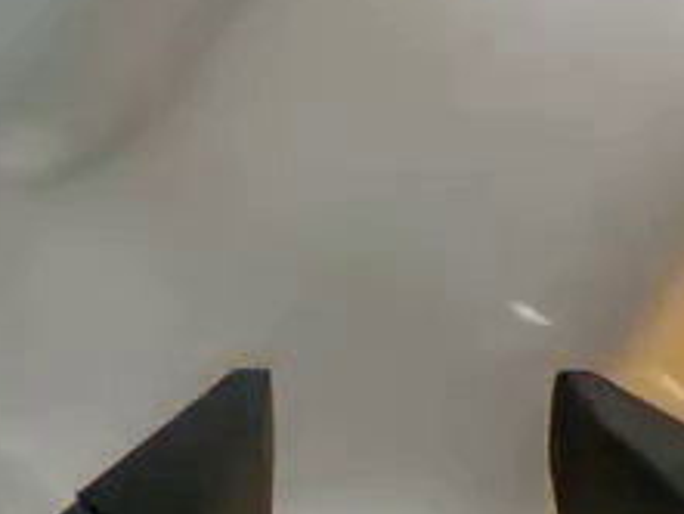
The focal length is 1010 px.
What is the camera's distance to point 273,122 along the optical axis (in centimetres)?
22.5

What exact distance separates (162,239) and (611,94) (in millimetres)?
104

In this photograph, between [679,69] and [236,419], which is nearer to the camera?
[236,419]

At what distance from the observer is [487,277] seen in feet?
0.722

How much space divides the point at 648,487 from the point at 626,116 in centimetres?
15.2

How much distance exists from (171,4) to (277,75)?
28 mm

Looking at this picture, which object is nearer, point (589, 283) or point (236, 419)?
point (236, 419)

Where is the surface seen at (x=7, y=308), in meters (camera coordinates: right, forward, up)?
(-0.074, 0.224, -0.011)

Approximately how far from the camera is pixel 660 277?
218 mm

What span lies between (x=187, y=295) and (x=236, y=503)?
14.6 cm

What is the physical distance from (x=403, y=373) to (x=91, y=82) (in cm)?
9.4

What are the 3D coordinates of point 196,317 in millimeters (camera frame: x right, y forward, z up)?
(-32, 222, -13)

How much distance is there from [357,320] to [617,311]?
0.056m

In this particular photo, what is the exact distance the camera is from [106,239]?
0.224 m

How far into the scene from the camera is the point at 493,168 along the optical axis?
8.73 inches

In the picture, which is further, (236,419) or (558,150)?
(558,150)

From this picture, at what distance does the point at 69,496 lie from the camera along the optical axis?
0.723 feet

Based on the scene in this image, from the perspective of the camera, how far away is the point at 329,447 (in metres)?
0.219

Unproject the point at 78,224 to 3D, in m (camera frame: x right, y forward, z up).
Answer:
(-0.059, 0.225, 0.007)

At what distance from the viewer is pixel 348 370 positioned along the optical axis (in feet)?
0.722

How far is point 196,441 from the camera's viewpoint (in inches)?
3.38
